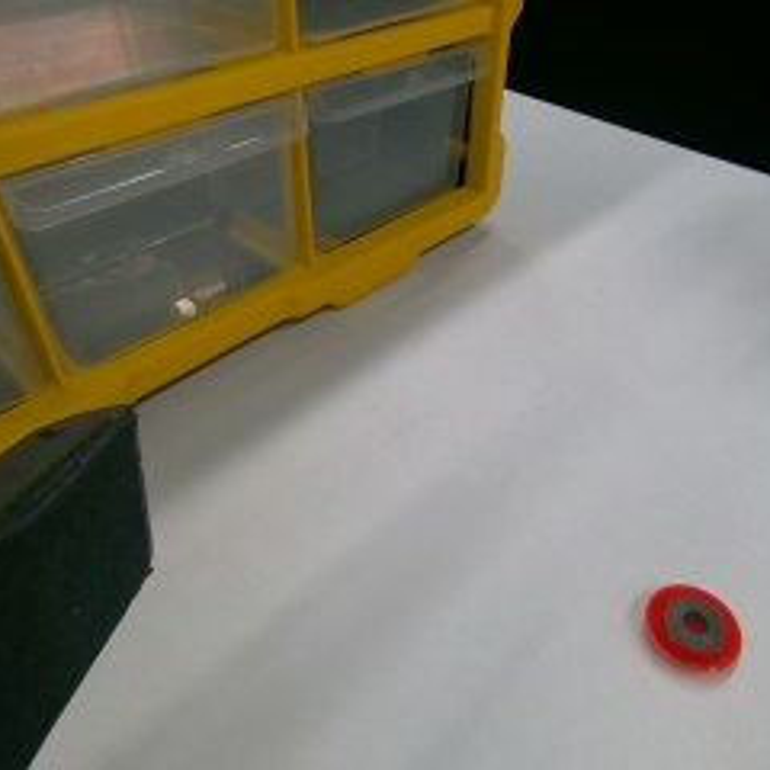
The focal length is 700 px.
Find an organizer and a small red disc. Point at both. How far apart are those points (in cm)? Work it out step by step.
Organizer: pixel (62, 187), depth ≈ 21.5 cm
Small red disc: pixel (691, 620), depth ≈ 21.7 cm
Gap across the image ≈ 23.8 cm
Depth gap = 21.7 - 21.5 = 0.2 cm
Distance = √(gap across the image² + depth gap²) = √(23.8² + 0.2²) = 23.8 cm
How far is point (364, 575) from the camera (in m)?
0.231
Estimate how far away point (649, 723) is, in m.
0.198
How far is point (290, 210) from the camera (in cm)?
30.6
